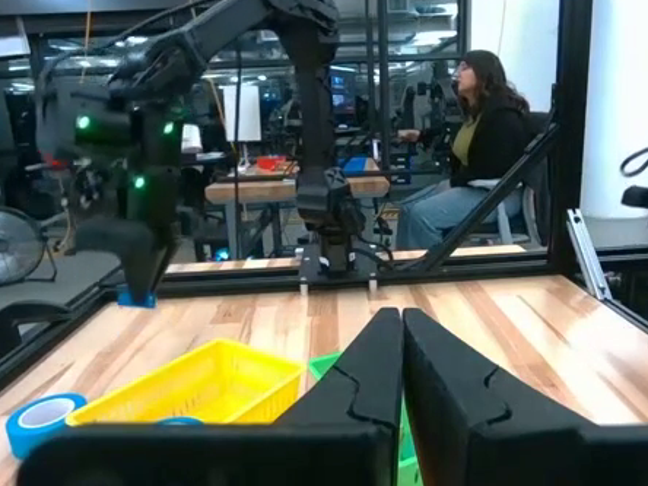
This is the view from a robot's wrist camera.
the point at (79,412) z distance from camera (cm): 36
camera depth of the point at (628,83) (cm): 330
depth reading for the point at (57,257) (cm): 385
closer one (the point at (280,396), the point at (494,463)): point at (494,463)
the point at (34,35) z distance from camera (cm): 402
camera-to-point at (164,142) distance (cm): 49
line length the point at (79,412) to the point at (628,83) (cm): 402
